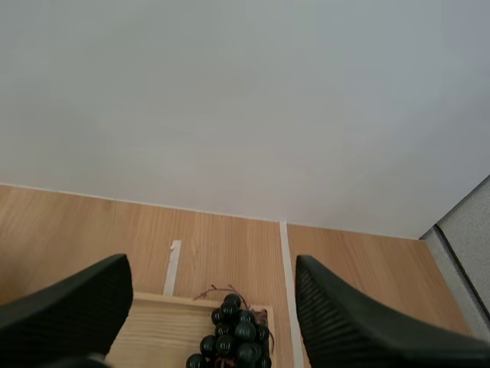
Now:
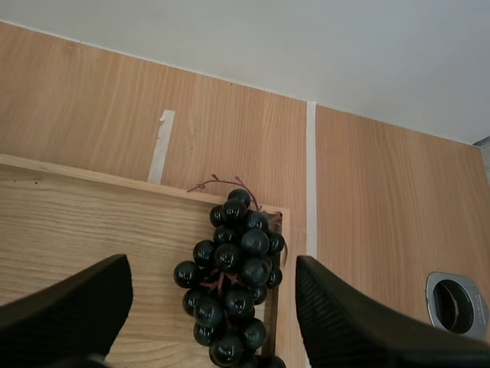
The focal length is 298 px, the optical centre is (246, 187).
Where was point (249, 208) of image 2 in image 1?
[241, 307]
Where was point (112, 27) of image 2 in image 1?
[138, 188]
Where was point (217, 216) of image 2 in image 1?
[217, 317]
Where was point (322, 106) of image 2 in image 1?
[291, 224]
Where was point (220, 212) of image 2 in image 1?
[218, 313]
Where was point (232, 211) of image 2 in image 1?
[227, 310]
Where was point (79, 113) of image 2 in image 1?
[112, 249]
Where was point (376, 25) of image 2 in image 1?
[311, 171]
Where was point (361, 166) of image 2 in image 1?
[329, 267]
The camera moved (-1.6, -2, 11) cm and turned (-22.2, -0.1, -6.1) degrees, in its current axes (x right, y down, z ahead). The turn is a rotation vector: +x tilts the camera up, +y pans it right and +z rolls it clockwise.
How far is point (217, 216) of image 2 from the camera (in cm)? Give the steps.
Same point in image 1: (217, 317)
Lens distortion: small
Without the rotation = (217, 317) rotated by (22.2, 0.1, 6.1) degrees = (213, 191)
Disparity in y = 191 - 216 = -25 px
Pixels from centre = 191 - 187 = 4 px
Depth = (focal length * move down - pixels from centre * move ahead) / disparity = (298 * (-2) - 4 * 11) / (-25) = (-596 - 44) / (-25) = -640 / (-25) = 25.6 cm
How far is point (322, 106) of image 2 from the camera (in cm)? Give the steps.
Same point in image 1: (291, 224)
Lens distortion: small
Without the rotation = (291, 224) rotated by (22.2, 0.1, 6.1) degrees = (295, 112)
Disparity in x = 295 - 322 = -27 px
Pixels from centre = 295 - 246 = 49 px
Depth = (focal length * move right - pixels from centre * move ahead) / disparity = (298 * (-1.6) - 49 * 11) / (-27) = (-476.8 - 539) / (-27) = -1015.8 / (-27) = 37.6 cm
